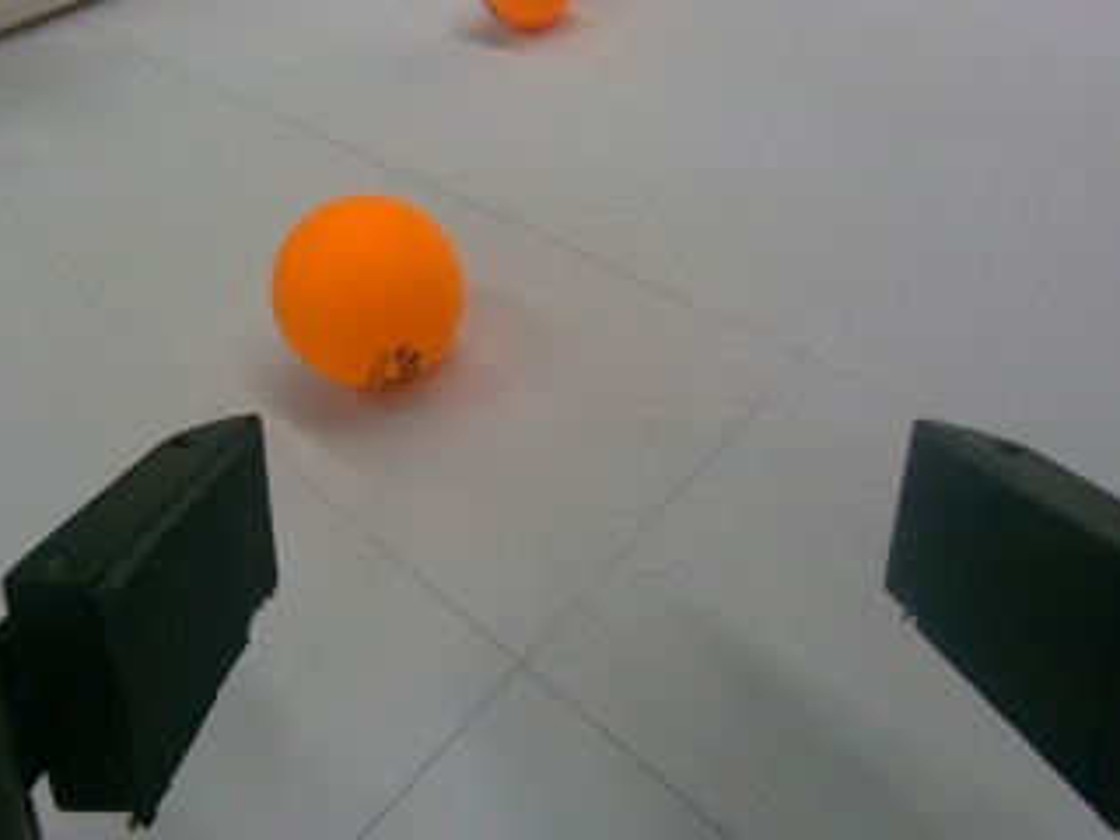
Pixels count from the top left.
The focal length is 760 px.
**How broad is the orange ball seen at [369, 285]?
[A] 55 millimetres
[B] 37 millimetres
[C] 82 millimetres
[D] 25 millimetres**
[B]

